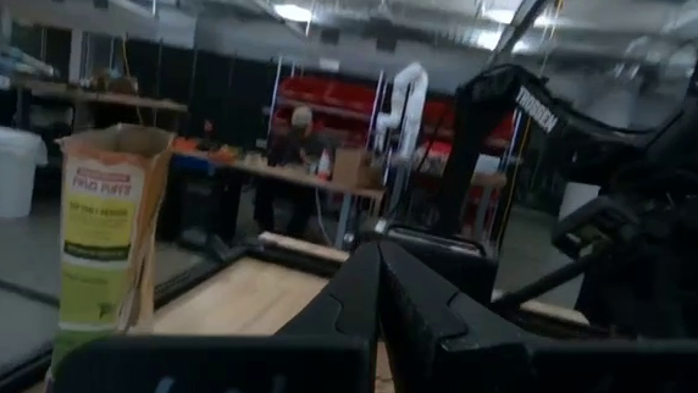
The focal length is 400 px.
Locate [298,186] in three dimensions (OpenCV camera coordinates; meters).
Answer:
(-0.445, -0.091, 3.485)

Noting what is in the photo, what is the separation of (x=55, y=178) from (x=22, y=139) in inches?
30.14

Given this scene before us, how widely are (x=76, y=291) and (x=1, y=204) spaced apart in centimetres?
362.6

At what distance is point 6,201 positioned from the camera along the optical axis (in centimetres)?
297.0

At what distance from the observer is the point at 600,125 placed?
427mm

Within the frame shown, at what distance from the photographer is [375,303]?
0.071 metres

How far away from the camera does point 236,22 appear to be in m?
4.996

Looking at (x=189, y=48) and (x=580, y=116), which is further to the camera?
(x=189, y=48)

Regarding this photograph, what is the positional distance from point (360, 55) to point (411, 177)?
3.036 meters

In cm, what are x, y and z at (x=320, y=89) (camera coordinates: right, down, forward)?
(-35.6, -132.4, 489.8)

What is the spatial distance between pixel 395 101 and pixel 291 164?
3.554 ft

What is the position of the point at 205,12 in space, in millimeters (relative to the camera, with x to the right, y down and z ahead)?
(-1801, -2307, 4917)

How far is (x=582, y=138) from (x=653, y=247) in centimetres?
15.9

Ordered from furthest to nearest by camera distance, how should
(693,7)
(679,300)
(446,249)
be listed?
1. (693,7)
2. (446,249)
3. (679,300)

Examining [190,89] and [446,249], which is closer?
[446,249]

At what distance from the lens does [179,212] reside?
10.562ft

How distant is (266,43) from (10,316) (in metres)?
4.106

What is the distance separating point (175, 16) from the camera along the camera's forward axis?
489.0 cm

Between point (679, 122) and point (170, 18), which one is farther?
point (170, 18)

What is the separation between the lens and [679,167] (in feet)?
1.100

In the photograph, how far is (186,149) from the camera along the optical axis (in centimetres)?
330.0

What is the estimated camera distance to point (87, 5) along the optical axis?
4.467m

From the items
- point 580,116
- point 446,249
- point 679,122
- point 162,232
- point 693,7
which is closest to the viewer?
point 679,122
